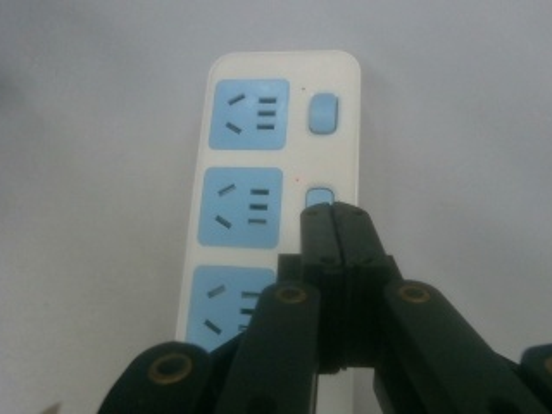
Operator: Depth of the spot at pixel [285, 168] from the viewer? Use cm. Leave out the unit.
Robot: 15.7
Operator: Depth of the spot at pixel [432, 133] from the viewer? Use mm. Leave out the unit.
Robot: 178
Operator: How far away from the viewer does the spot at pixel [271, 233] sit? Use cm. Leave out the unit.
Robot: 15.2
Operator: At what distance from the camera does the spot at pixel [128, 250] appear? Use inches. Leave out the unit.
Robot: 7.6
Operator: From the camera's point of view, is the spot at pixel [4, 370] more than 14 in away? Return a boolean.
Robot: false
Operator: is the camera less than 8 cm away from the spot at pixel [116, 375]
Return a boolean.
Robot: false
